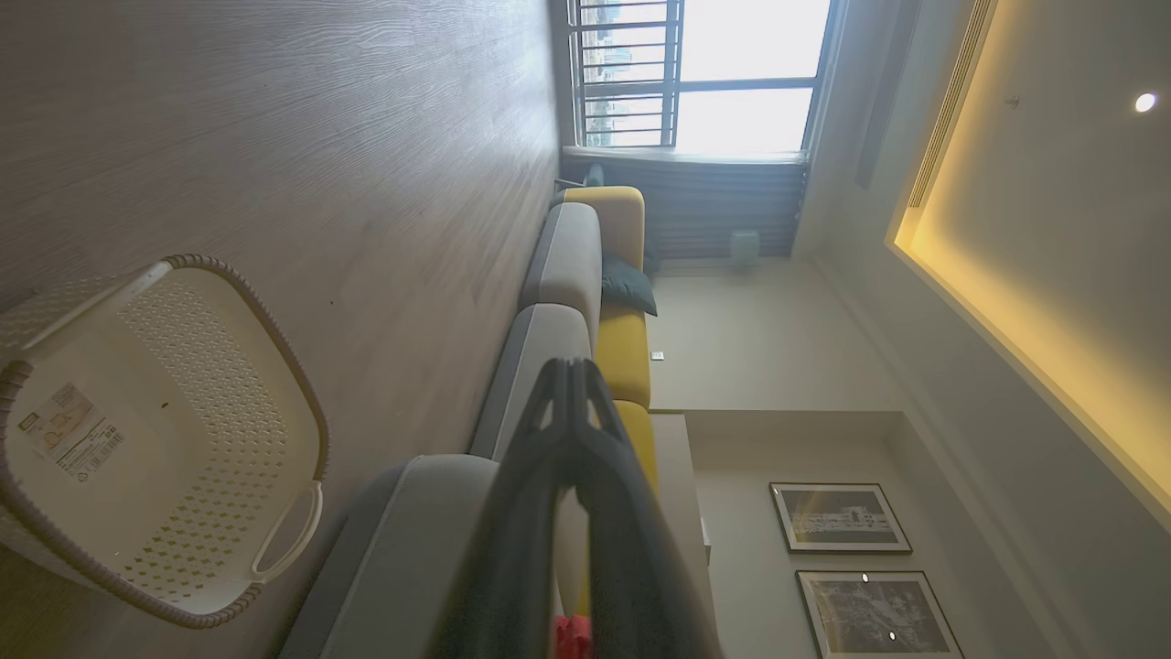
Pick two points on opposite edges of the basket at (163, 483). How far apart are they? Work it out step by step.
Actual span ≈ 28.1 cm
Opposite edges: (163, 260), (163, 618)
Span in pixels = 618 − 260 = 358 px
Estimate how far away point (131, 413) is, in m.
0.428
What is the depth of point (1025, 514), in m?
1.872
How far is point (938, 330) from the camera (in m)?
2.506
